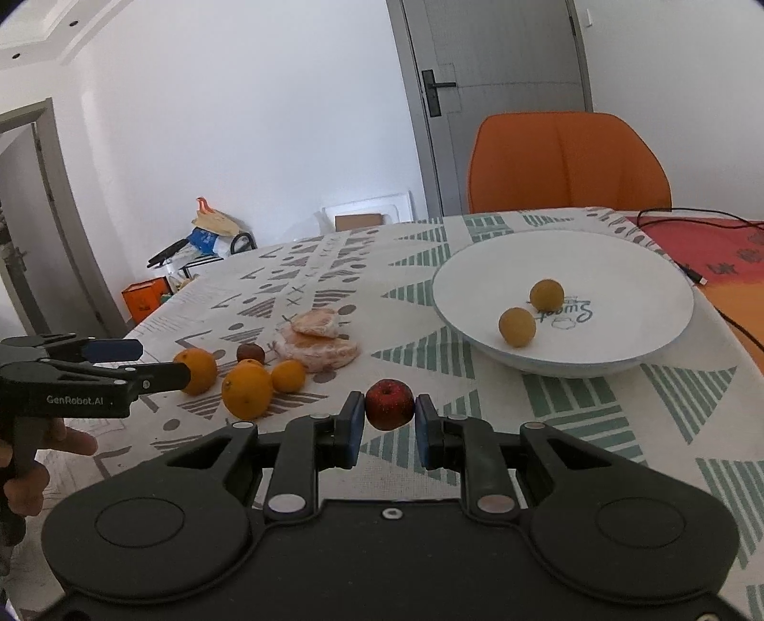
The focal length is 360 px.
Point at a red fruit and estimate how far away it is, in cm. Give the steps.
Pixel: (388, 400)
Edge pixels: (389, 379), (389, 430)
Size in the image = 430 - 379 = 51 px
Actual size ~ 1.9 cm
Distance = focal length * actual size / size in the image = 360 * 1.9 / 51 = 13.4 cm
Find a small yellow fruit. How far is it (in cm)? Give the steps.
Pixel: (515, 324)
Edge pixels: (508, 309), (527, 344)
Size in the image = sqrt((527 - 508)**2 + (344 - 309)**2) = 40 px
Actual size ~ 2.7 cm
Distance = focal length * actual size / size in the image = 360 * 2.7 / 40 = 24.3 cm
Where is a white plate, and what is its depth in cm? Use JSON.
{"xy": [630, 303], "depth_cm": 23.8}
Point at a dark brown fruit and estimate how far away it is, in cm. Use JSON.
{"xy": [248, 350], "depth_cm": 28.1}
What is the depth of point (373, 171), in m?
1.642
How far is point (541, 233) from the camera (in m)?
0.316
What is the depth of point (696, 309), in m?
0.209
